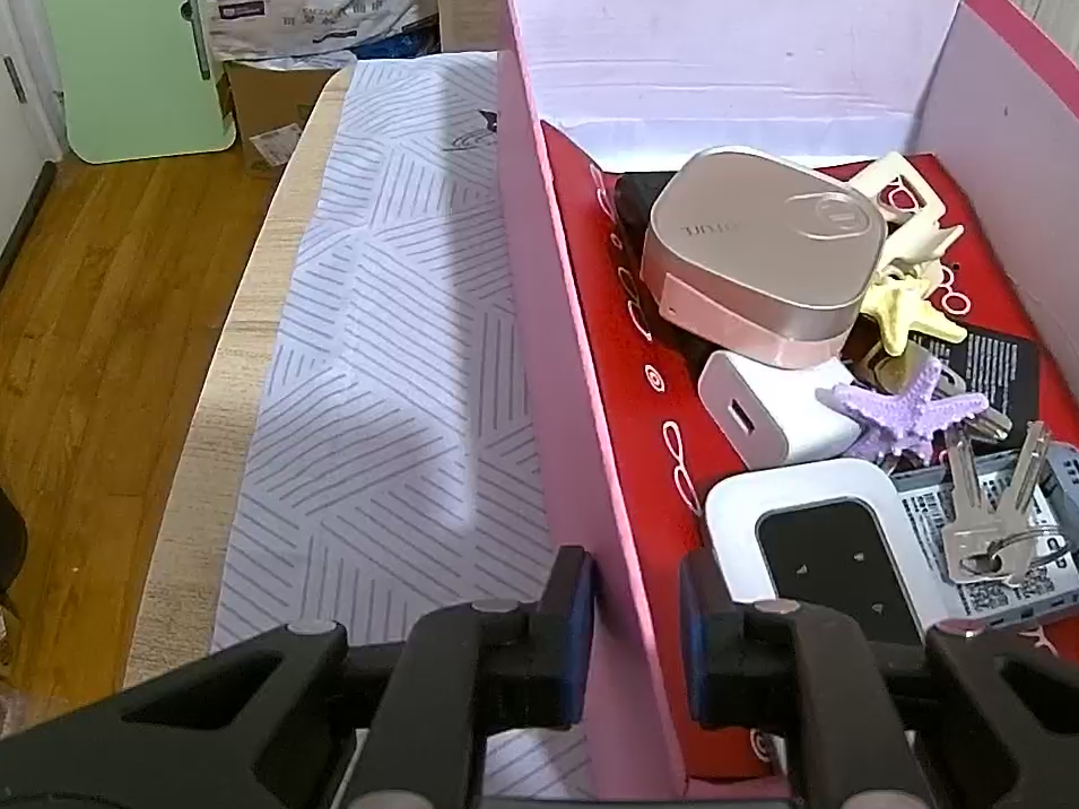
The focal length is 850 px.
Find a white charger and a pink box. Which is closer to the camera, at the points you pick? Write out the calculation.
White charger: at (768, 411), depth: about 24.6 cm
Pink box: at (655, 49), depth: about 32.6 cm
Compare the depths: 24.6 < 32.6
Closer: white charger
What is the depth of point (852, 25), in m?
0.33
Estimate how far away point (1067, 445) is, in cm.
26.1
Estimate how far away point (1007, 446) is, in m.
0.26
